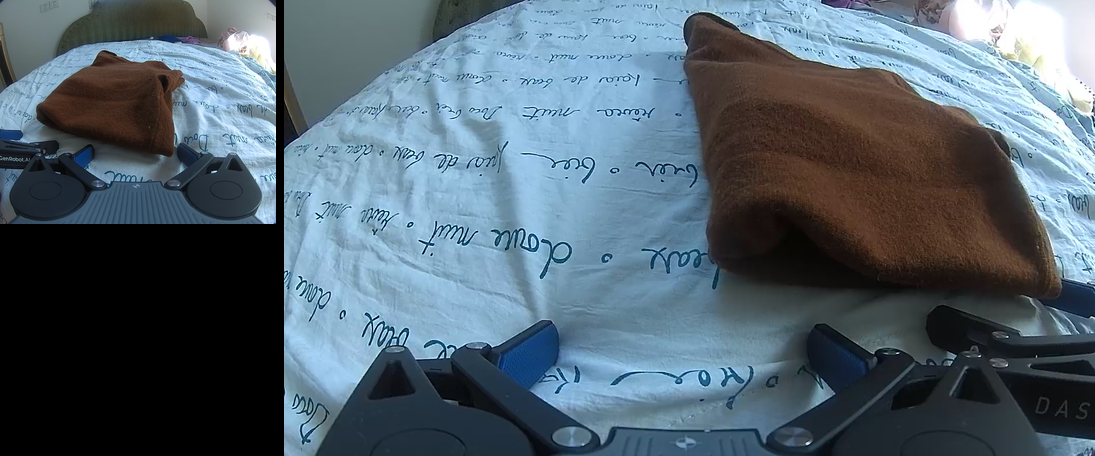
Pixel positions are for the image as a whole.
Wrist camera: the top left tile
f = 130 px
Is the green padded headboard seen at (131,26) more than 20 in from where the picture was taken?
yes
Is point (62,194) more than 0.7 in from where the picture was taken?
yes
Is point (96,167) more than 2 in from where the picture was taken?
yes
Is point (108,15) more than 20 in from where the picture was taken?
yes
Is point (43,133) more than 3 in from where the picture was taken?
yes
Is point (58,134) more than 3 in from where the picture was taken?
yes
